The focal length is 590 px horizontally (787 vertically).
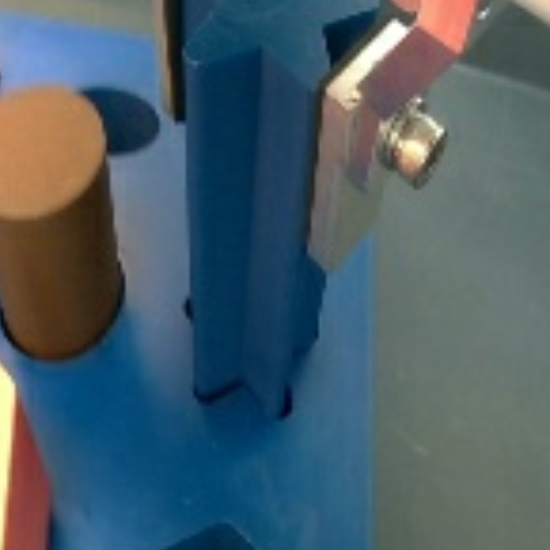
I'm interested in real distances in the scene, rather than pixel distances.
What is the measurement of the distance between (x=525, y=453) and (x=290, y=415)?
117mm

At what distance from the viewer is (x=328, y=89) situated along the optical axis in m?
0.111

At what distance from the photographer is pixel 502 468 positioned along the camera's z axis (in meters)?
0.246

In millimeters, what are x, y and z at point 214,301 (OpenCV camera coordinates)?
(-16, 5, 157)

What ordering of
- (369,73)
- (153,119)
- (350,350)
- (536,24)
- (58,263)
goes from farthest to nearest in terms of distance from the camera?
(536,24) → (153,119) → (350,350) → (58,263) → (369,73)

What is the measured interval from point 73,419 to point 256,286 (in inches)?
2.72

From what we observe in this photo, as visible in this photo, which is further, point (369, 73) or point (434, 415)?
point (434, 415)

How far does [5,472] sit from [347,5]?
0.335ft

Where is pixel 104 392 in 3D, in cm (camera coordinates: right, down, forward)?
(-5.4, 2.8, 18.5)

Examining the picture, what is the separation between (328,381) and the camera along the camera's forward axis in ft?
0.645

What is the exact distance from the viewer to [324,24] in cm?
12.2

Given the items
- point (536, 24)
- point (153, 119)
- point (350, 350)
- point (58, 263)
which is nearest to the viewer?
point (58, 263)

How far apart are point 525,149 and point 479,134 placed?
0.025 meters

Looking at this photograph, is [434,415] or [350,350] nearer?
[350,350]

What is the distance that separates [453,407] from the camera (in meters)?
0.256

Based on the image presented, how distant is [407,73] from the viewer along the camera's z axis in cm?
10.7

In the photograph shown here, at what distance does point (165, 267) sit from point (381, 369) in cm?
10.4

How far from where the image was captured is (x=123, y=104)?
0.255 meters

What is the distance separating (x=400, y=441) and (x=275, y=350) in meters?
0.103

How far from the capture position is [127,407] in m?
0.183

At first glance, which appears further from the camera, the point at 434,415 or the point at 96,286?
the point at 434,415

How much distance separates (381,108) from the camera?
10.8 cm

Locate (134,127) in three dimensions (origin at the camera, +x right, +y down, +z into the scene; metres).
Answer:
(-0.063, -0.050, 0.261)
